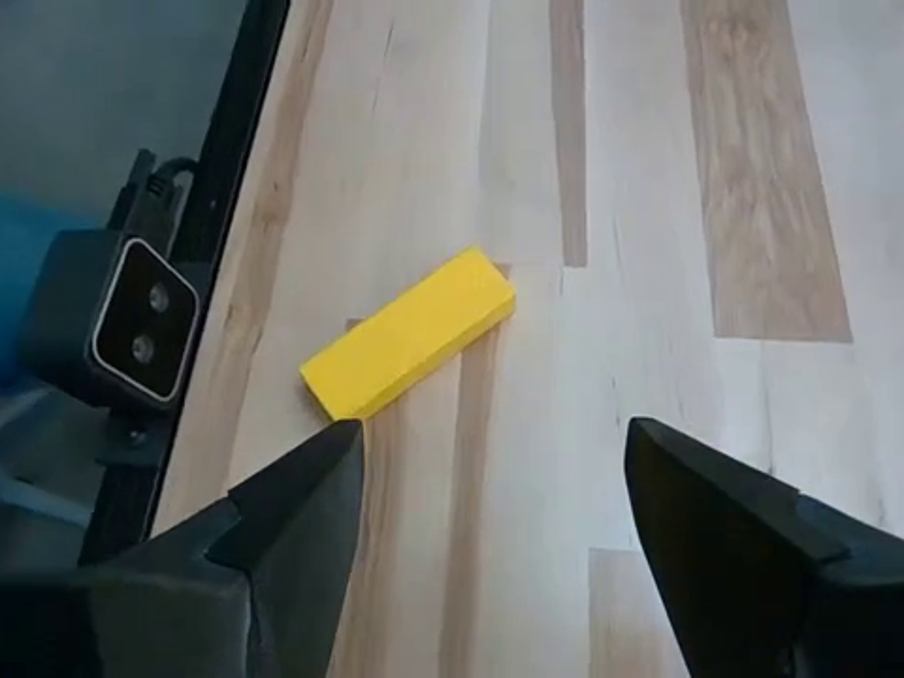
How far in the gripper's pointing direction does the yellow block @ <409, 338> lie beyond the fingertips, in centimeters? 9.6
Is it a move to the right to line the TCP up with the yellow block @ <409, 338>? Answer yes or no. No.
